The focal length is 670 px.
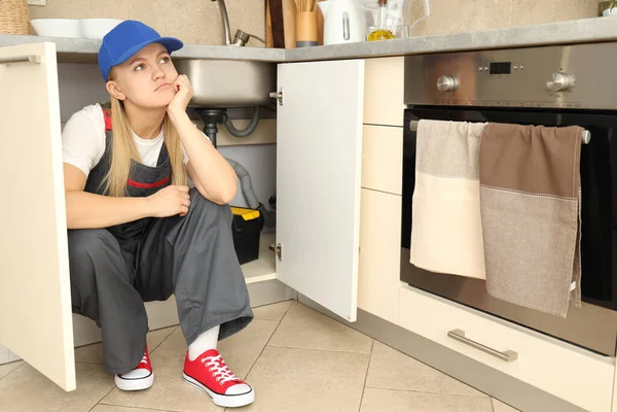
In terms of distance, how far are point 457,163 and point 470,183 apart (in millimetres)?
55

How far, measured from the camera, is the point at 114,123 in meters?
1.57

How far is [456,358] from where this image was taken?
5.64 feet

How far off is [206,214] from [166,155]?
0.66 ft

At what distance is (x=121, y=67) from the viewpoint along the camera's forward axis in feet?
5.04

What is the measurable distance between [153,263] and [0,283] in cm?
36

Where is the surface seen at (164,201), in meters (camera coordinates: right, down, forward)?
(-0.34, -0.01, 1.57)

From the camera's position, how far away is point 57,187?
4.18ft

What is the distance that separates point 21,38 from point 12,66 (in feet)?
0.77

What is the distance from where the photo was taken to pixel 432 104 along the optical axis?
160cm

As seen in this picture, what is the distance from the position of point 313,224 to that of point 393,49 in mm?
556

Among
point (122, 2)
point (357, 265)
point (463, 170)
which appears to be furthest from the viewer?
point (122, 2)

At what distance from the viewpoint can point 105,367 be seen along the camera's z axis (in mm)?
1568

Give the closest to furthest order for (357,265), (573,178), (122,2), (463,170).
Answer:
1. (573,178)
2. (463,170)
3. (357,265)
4. (122,2)

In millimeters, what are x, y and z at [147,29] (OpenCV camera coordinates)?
(-363, -397, 1508)

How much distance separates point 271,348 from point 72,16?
1232mm

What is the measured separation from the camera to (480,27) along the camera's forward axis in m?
2.02

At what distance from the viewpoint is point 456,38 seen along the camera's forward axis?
4.90 feet

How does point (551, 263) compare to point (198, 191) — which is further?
point (198, 191)

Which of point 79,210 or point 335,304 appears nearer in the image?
point 79,210

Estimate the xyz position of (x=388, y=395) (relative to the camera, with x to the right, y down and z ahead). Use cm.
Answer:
(19, 46, 163)

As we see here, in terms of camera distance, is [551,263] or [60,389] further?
[60,389]

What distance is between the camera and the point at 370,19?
216cm
